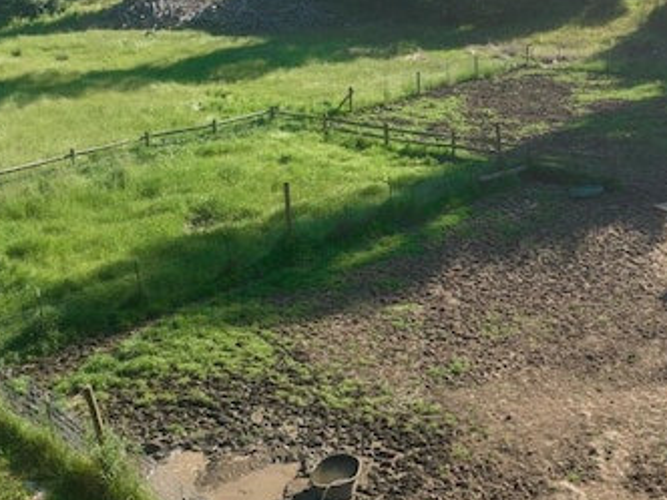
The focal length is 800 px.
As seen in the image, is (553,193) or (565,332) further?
(553,193)

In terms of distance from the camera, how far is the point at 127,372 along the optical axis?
1367 cm

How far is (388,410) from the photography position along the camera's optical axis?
1201 cm

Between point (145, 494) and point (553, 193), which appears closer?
point (145, 494)

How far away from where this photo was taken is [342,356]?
13.6m

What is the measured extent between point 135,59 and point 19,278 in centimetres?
2765

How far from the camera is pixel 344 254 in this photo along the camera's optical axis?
17.8 metres

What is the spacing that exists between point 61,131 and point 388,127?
10954 millimetres

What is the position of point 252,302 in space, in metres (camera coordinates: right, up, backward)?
(-1.55, -1.02, -15.82)

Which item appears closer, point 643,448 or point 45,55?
point 643,448

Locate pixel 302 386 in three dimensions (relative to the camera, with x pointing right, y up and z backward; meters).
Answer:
(-0.47, -2.18, -12.83)

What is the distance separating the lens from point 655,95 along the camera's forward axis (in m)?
30.7

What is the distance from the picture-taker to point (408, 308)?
50.0 ft

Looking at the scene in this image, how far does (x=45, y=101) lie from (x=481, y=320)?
2399 centimetres

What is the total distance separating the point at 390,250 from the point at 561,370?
5945 millimetres

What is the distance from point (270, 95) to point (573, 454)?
990 inches

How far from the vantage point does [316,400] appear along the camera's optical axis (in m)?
12.4

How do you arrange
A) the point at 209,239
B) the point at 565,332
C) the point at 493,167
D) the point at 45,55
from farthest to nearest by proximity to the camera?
the point at 45,55, the point at 493,167, the point at 209,239, the point at 565,332

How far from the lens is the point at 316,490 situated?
10413mm

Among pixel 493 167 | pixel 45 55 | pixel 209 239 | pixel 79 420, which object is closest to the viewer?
pixel 79 420

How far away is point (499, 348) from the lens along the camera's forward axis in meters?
13.6

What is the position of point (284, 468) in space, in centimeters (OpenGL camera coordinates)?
(-65, -299, -1099)

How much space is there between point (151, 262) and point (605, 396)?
9.84m
